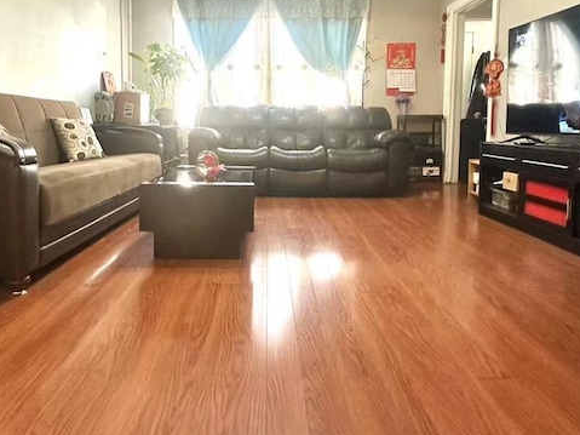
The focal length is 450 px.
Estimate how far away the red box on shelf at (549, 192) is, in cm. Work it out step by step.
Edges: (525, 186), (569, 197)
True size ≈ 28.4 cm
Size in the image = √((569 - 525)² + (197 - 186)²) = 45 px
Distance = focal length · true size / size in the image = 450 · 28.4 / 45 = 284.0 cm
